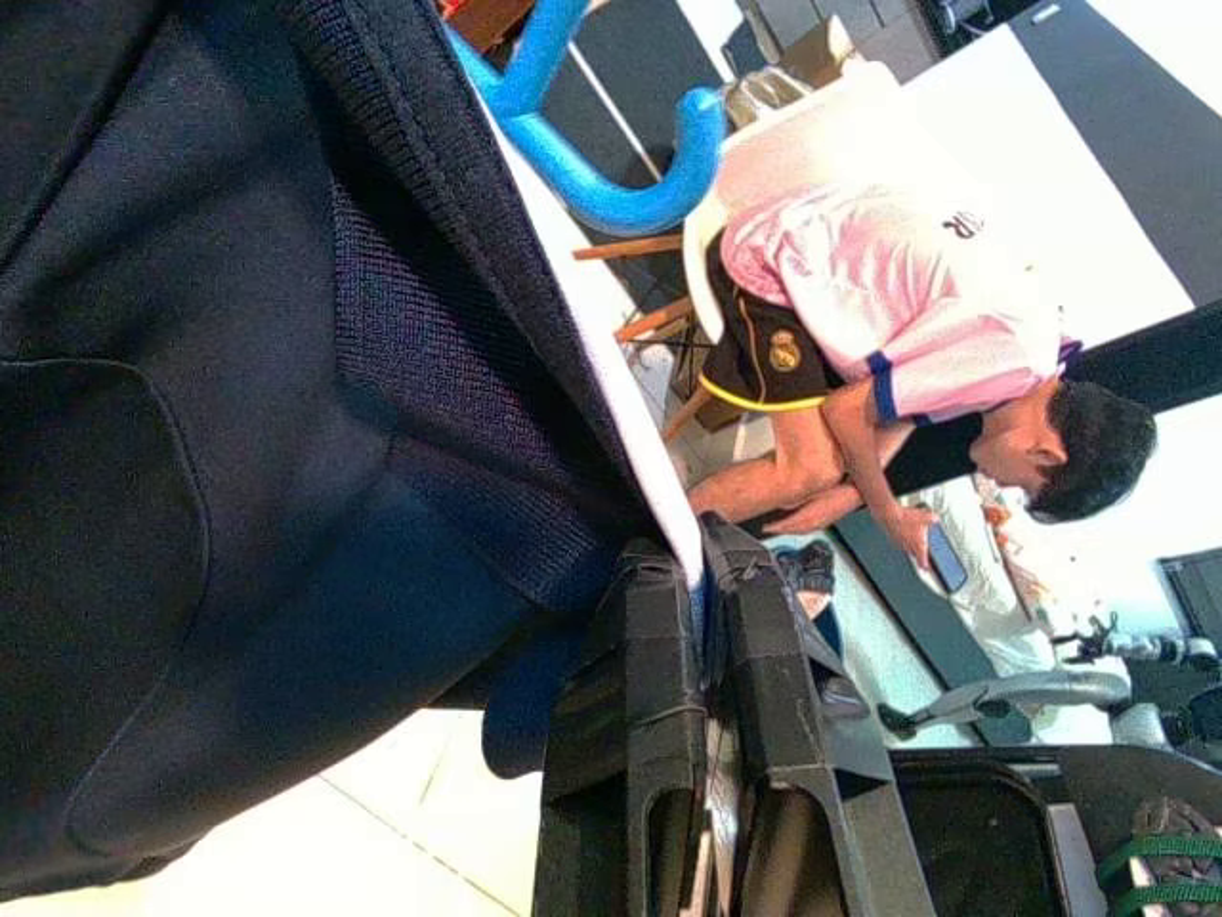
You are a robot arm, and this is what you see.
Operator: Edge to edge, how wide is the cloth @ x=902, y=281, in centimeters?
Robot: 28.6 cm.
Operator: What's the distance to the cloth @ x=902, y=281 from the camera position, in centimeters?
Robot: 108.4 cm.
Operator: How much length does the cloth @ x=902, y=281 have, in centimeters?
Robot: 43.1 cm.
